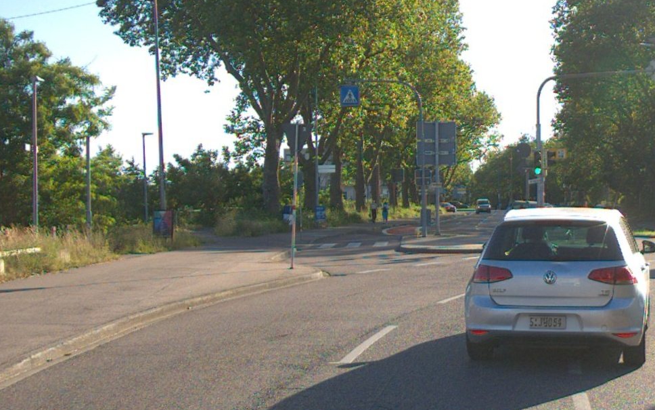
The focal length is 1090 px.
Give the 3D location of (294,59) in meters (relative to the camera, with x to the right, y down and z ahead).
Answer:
(-1.79, -7.57, 60.30)

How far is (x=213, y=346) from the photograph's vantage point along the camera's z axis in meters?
12.1

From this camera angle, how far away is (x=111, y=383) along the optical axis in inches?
392

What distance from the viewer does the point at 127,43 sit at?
62723mm

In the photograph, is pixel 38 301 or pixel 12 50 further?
pixel 12 50

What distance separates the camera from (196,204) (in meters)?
65.9

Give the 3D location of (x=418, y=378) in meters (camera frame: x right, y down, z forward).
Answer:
(0.80, 1.45, 9.60)

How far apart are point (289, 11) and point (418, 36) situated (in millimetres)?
13755

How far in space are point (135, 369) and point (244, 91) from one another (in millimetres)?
50636

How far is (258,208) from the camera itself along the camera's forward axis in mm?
61223

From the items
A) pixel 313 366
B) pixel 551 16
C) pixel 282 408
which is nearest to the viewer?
pixel 282 408

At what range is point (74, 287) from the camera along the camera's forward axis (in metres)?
20.5

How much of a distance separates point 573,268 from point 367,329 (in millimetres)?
4129

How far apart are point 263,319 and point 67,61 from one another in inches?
918

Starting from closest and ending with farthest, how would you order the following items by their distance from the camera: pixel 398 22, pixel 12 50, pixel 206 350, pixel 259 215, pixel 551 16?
pixel 206 350, pixel 12 50, pixel 259 215, pixel 398 22, pixel 551 16

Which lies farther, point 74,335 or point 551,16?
point 551,16

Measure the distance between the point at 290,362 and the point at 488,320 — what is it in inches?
81.9

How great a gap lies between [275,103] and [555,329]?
51406 mm

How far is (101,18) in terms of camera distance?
62696 millimetres

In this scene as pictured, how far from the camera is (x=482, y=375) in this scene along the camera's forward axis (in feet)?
31.7

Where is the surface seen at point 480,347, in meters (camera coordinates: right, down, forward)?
(1.39, 1.24, 9.87)

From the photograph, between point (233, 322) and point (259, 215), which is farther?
point (259, 215)

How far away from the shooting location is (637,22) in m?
70.0
